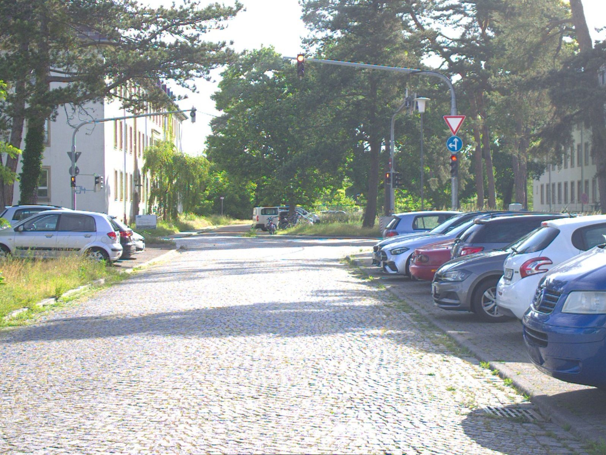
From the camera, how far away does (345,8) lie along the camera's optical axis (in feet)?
247

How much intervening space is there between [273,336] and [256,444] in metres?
7.02

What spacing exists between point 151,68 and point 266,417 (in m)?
42.2

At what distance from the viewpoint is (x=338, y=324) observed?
17.5 meters

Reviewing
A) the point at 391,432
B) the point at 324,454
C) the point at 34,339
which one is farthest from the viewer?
the point at 34,339

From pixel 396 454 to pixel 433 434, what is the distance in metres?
0.90

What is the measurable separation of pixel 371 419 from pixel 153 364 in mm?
3511

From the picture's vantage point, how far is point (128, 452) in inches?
329

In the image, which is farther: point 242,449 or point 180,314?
point 180,314

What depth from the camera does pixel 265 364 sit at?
498 inches

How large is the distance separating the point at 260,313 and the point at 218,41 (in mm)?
35712

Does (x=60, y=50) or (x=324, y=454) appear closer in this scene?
(x=324, y=454)

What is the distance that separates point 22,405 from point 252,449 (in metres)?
2.64

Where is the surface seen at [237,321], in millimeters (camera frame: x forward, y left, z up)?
(17245, 872, -1236)

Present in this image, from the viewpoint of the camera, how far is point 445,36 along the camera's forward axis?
72.3 meters

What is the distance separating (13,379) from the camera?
11.8 m

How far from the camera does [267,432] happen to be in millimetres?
9126

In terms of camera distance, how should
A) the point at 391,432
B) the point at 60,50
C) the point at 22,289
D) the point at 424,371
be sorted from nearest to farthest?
the point at 391,432, the point at 424,371, the point at 22,289, the point at 60,50

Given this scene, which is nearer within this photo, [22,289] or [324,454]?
[324,454]

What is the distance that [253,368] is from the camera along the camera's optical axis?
12471 mm

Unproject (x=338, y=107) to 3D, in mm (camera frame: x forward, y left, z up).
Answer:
(74823, -2042, 6896)

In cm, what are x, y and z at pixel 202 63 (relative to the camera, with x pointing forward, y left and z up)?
(5455, 424, 683)

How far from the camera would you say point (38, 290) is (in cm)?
2074
